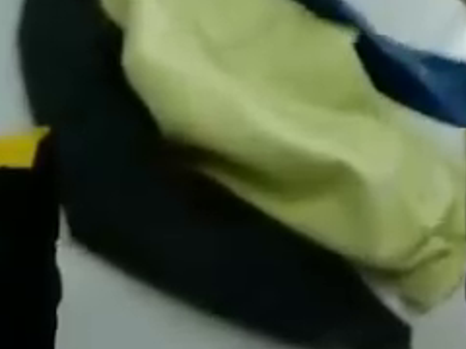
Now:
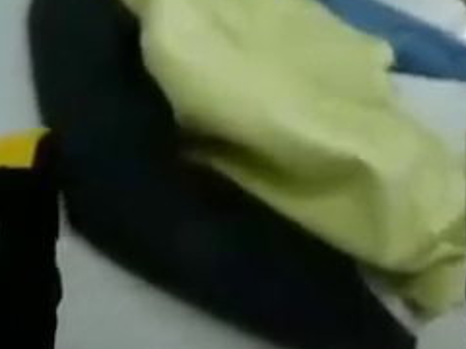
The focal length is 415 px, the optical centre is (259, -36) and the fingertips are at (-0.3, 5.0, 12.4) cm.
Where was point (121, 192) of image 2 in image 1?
[111, 196]
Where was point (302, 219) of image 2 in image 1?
[290, 220]
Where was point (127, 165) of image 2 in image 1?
[115, 170]
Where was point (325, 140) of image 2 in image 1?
[308, 145]
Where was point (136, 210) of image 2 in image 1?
[126, 212]
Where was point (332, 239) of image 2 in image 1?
[322, 240]
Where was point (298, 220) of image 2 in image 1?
[285, 221]
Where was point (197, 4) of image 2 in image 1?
[178, 13]
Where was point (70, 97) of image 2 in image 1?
[61, 103]
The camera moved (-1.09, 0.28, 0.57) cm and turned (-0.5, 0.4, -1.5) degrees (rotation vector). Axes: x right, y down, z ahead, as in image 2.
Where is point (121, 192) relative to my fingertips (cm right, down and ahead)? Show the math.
Match in image 1: (111, 196)
Lens distortion: too large to triangulate
Depth ≈ 13.9 cm
Right of the camera ≈ -5.5 cm
Down from the camera ≈ 9.1 cm
Offset = (right, down, depth) - fingertips = (-5.5, 9.1, 13.9) - (-0.3, 5.0, 12.4) = (-5.2, 4.1, 1.5) cm
Between the fingers? no
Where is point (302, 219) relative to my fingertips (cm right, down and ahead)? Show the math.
Match in image 1: (290, 220)
Lens distortion: too large to triangulate
Depth ≈ 15.6 cm
Right of the camera ≈ 1.9 cm
Down from the camera ≈ 11.2 cm
Offset = (right, down, depth) - fingertips = (1.9, 11.2, 15.6) - (-0.3, 5.0, 12.4) = (2.2, 6.2, 3.2) cm
Between the fingers? no
